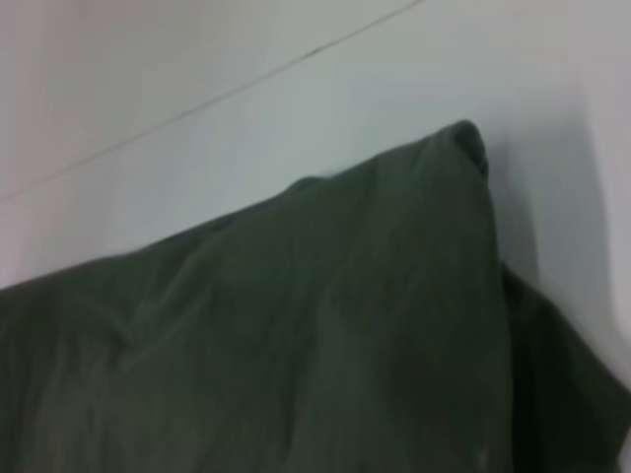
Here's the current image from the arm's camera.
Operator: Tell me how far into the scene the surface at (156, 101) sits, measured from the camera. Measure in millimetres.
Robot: 530 mm
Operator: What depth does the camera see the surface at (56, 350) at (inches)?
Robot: 18.4 in
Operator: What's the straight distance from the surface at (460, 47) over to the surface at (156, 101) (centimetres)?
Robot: 29.7 cm
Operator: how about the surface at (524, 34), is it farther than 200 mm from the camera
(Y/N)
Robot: Y
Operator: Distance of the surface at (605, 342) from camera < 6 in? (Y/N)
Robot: N
